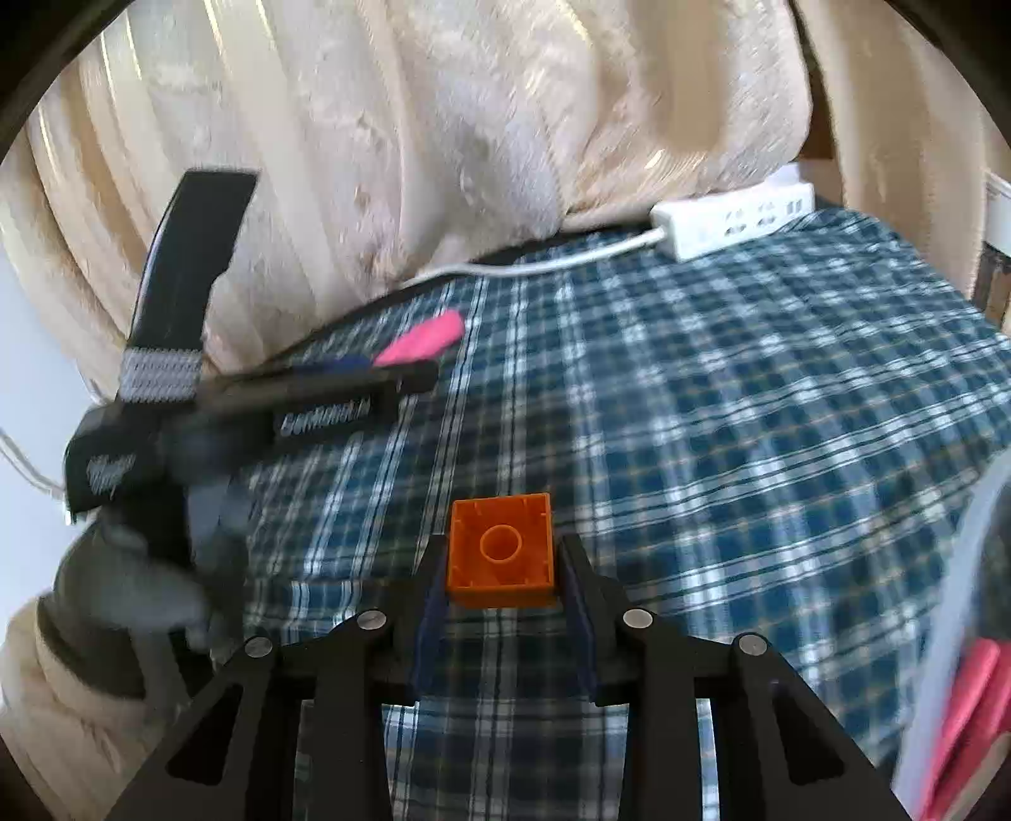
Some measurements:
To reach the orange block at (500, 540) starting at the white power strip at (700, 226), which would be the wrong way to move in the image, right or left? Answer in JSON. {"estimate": "right"}
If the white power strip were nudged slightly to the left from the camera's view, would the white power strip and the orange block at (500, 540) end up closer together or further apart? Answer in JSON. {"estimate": "closer together"}
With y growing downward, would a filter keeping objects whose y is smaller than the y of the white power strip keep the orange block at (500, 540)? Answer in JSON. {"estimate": "no"}
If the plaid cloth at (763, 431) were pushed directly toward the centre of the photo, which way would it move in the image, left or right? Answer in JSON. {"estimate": "left"}
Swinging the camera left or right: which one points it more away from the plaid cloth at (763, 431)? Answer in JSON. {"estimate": "left"}
